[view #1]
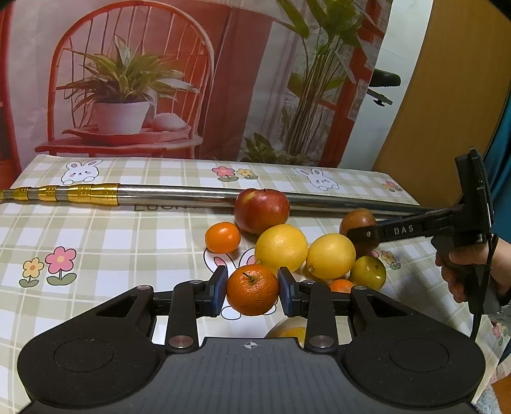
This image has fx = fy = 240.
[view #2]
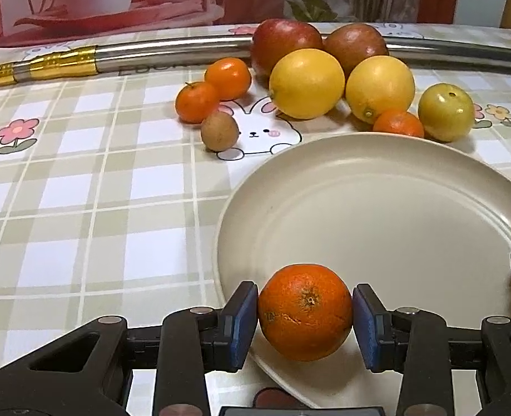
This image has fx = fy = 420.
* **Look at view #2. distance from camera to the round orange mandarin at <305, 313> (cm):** 14
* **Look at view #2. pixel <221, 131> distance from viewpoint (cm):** 28
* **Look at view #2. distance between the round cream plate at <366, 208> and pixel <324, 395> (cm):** 12
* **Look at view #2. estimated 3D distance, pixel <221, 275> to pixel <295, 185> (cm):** 9
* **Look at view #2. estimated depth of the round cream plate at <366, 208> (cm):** 25
